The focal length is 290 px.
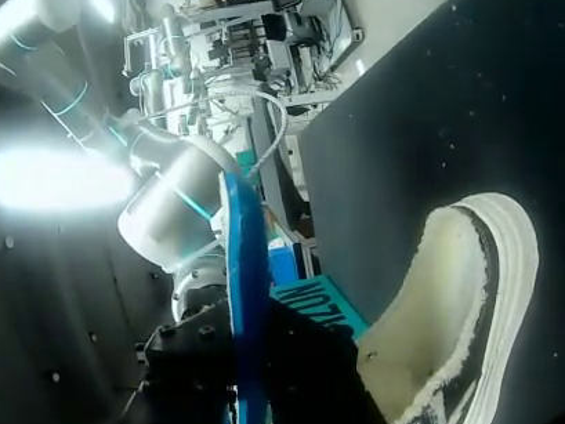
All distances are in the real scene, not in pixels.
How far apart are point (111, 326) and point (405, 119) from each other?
3.045m

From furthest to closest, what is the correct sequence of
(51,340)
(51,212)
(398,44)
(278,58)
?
(278,58), (51,212), (51,340), (398,44)

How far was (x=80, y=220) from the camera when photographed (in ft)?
7.322

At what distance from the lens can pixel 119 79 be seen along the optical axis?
123.43 inches

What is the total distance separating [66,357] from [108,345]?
603 mm

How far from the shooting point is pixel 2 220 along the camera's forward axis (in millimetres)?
1297

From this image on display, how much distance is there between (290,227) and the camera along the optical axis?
1330mm

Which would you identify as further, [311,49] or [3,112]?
[311,49]

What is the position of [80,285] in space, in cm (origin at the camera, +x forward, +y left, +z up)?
(208.3, 175.8, -70.0)

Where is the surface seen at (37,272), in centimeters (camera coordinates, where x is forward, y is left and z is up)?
(158.5, 180.4, -51.3)

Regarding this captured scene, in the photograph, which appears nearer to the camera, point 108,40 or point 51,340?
point 51,340

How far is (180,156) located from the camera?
1.091 feet

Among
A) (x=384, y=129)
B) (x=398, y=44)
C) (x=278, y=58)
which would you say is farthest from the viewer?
(x=278, y=58)

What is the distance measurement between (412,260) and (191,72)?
178.7cm

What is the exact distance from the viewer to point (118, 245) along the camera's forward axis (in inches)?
110.57

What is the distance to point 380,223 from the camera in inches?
13.69

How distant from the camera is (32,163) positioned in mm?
1347

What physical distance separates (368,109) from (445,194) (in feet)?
0.481

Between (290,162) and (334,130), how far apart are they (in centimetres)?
82.9

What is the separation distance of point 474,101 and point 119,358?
3232mm

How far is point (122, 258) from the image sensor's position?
2853 mm

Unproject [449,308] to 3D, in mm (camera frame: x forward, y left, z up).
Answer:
(139, -95, -56)

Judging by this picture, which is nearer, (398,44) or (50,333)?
(398,44)
